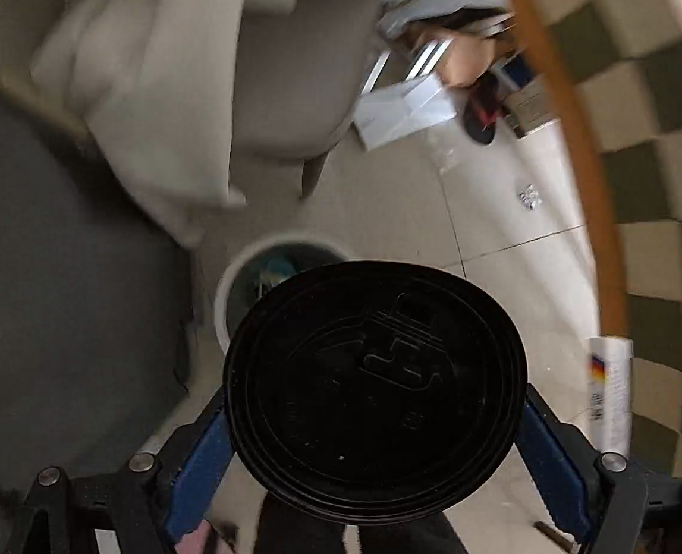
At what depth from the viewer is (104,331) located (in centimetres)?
39.4

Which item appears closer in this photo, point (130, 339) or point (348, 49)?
point (348, 49)

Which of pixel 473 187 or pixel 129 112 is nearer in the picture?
pixel 129 112

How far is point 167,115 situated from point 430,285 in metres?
0.329

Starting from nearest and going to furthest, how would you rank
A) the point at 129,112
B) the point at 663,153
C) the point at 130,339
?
the point at 663,153, the point at 129,112, the point at 130,339

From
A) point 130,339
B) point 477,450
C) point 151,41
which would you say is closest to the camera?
point 477,450

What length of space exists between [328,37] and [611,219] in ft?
1.274

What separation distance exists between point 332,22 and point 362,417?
457 mm

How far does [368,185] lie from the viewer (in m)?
0.853

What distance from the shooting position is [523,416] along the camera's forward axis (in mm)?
91

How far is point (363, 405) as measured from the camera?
102mm

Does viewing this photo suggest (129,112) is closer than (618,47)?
No

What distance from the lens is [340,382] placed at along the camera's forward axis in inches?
4.05

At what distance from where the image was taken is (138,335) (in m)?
0.498

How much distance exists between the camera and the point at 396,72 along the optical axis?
2.770 feet

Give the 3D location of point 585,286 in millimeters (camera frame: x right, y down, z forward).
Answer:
(756, 28, 947)

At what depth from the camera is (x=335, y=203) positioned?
0.844 meters

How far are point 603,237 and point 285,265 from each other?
53.4 cm

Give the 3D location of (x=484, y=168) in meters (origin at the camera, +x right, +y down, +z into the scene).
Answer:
(0.380, -0.294, 0.893)

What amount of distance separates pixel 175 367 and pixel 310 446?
659 mm

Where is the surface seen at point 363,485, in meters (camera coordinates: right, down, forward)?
(0.006, 0.063, 0.097)

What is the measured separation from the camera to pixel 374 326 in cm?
10.5

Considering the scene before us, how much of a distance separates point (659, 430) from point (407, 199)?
732mm
